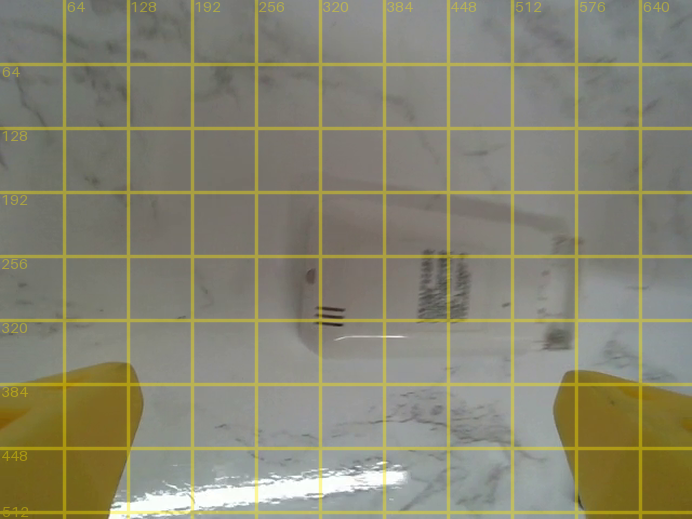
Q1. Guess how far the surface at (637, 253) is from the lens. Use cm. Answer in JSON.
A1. {"estimate_cm": 22.4}

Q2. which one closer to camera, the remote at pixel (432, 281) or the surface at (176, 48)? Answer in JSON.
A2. {"estimate": "surface at (176, 48)"}

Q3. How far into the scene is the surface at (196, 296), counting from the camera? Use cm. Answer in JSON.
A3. {"estimate_cm": 13.2}

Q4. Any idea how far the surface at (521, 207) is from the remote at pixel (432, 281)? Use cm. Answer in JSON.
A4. {"estimate_cm": 7.0}

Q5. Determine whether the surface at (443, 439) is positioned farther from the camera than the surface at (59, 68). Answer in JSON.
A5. {"estimate": true}

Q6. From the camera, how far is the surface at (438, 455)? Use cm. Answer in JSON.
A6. {"estimate_cm": 17.3}

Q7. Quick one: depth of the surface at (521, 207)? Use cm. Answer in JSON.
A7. {"estimate_cm": 18.8}

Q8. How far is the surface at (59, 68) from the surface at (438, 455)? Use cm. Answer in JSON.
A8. {"estimate_cm": 18.7}

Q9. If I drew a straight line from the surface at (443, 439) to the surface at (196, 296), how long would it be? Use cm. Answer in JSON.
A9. {"estimate_cm": 11.6}

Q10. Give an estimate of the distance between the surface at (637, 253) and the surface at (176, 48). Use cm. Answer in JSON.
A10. {"estimate_cm": 23.7}

